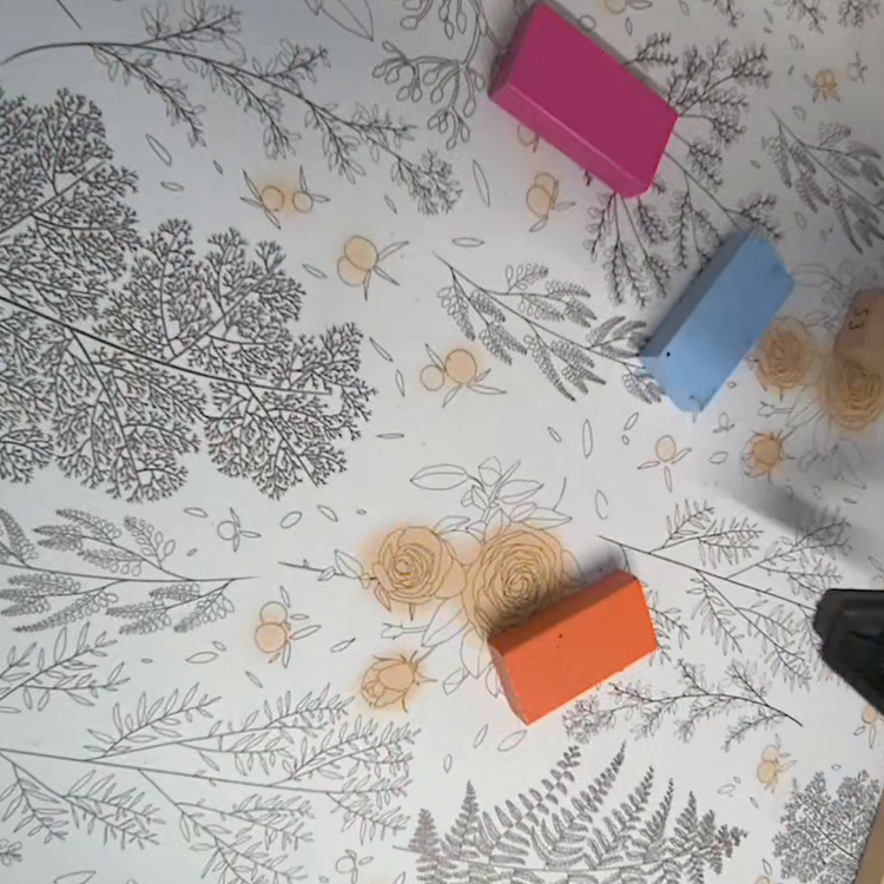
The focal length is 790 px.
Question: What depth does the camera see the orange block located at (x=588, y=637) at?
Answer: Close to 29.2 centimeters.

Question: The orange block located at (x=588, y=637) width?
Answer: Close to 3.4 centimeters.

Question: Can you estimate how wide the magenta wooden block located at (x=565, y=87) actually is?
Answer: Roughly 3.3 centimeters.

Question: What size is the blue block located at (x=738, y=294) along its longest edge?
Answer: Around 6.6 centimeters, longest side.

